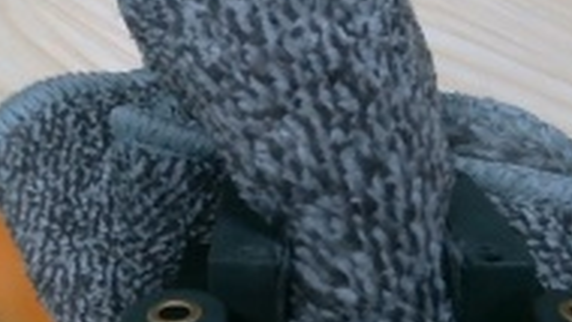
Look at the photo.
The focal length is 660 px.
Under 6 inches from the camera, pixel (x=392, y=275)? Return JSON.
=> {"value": true}
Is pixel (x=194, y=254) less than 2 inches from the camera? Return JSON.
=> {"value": false}
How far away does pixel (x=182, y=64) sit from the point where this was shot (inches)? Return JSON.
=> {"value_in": 3.2}
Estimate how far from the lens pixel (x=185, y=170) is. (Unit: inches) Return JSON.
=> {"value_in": 3.6}
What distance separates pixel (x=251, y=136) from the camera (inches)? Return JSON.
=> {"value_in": 3.1}
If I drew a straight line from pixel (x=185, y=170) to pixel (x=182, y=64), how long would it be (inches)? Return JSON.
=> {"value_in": 0.7}
